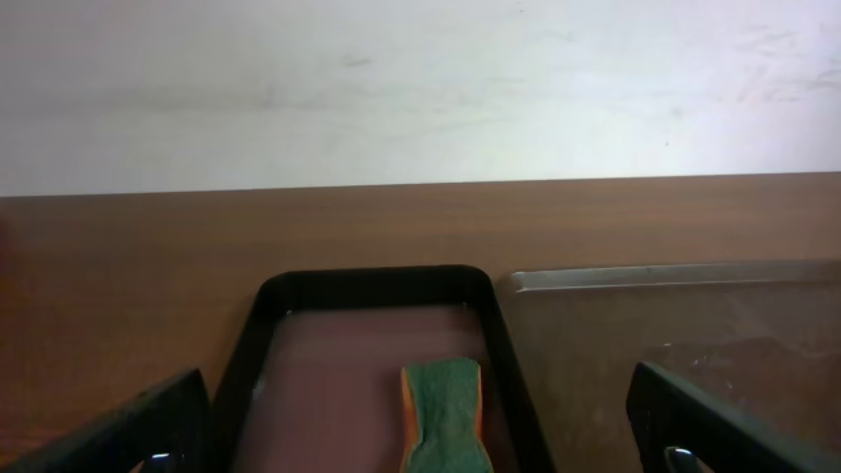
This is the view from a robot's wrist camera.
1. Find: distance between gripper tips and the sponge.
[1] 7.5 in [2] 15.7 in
1
